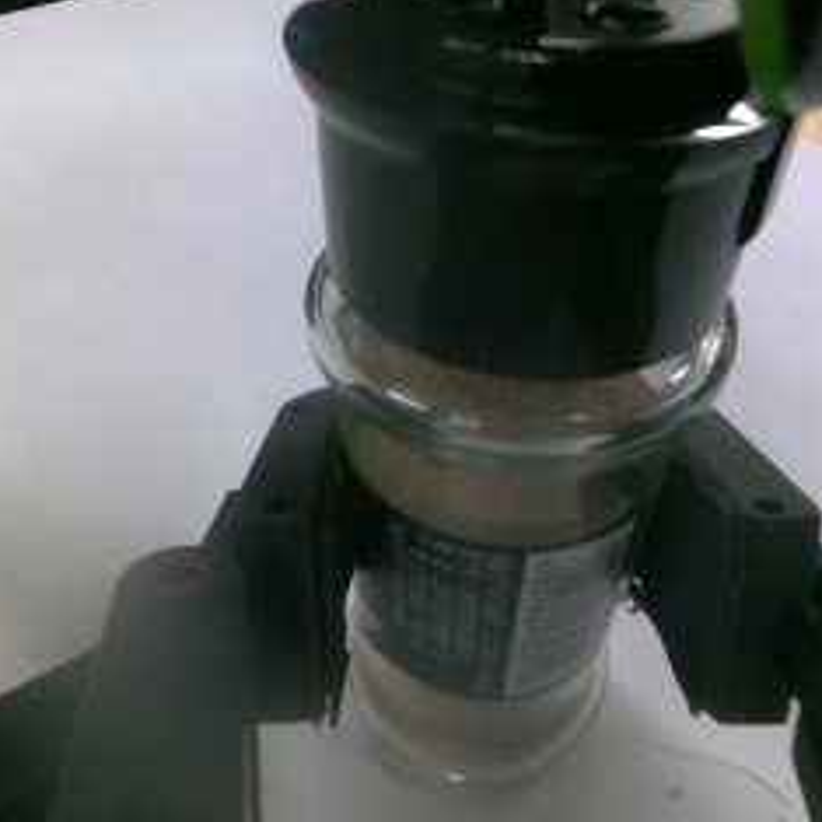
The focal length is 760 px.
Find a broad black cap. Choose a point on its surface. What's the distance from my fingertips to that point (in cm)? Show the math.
Where the fingertips would meet: pixel (481, 460), depth ≈ 11.2 cm
Broad black cap: pixel (550, 148), depth ≈ 4.2 cm
Forward = object depth - fingertip depth = 4.2 - 11.2 = -7.0 cm
Right of the fingertips ≈ -0.2 cm
Down from the fingertips ≈ -2.2 cm
Total distance = √(forward² + right² + down²) = √((-7.0)² + (-0.2)² + (-2.2)²) = 7.3 cm
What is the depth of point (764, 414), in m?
0.172
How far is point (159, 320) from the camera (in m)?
0.198
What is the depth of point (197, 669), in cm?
5.6
